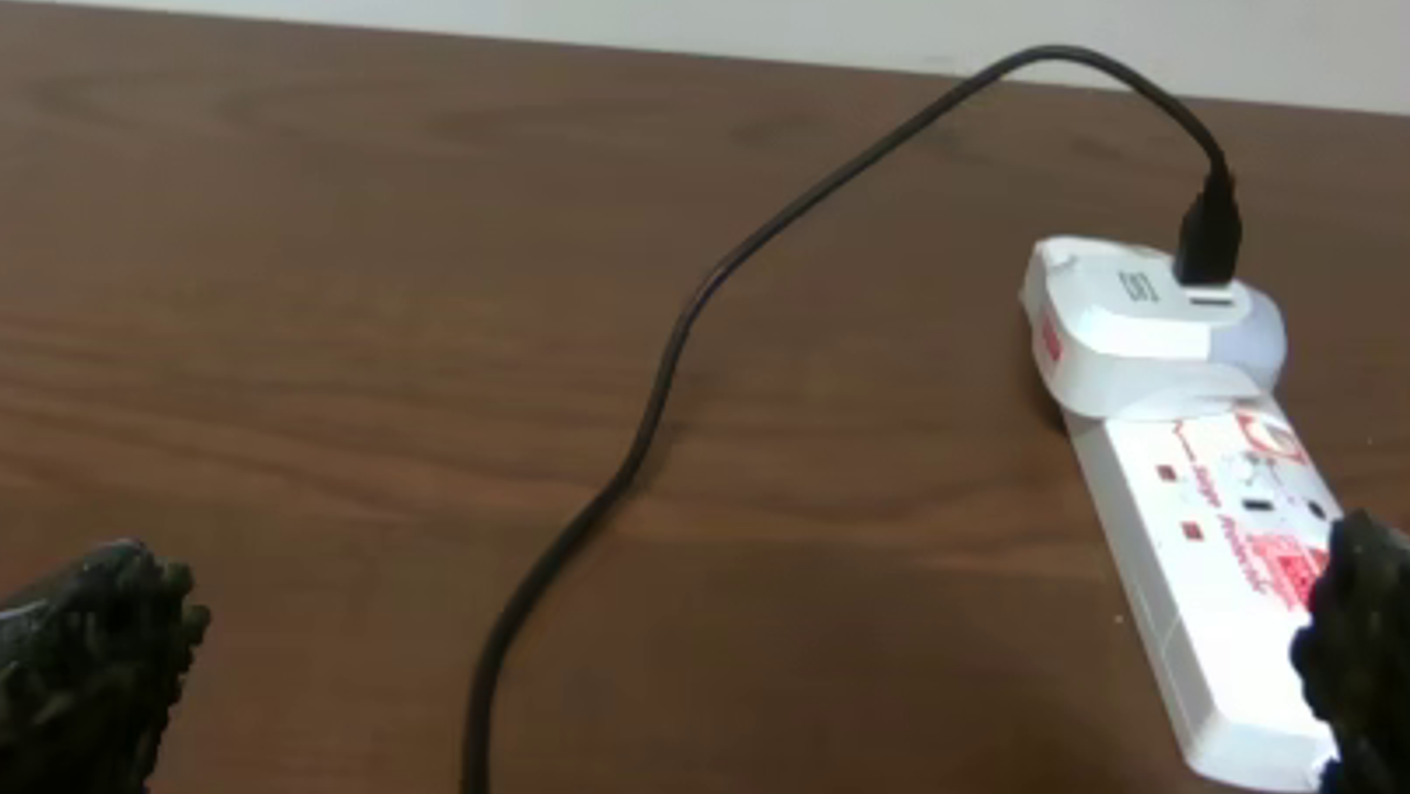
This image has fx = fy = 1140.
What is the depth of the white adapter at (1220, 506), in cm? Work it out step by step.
Actual span ≈ 15.4 cm
Edges: (1122, 245), (1320, 772)
Apparent span = √((1320 - 1122)² + (772 - 245)²) = 563 px
Depth = focal length × actual span / apparent span = 1140 × 15.4 / 563 = 31.2 cm
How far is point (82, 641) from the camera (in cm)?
8.3
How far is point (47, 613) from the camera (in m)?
0.082
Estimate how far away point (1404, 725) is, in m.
0.082
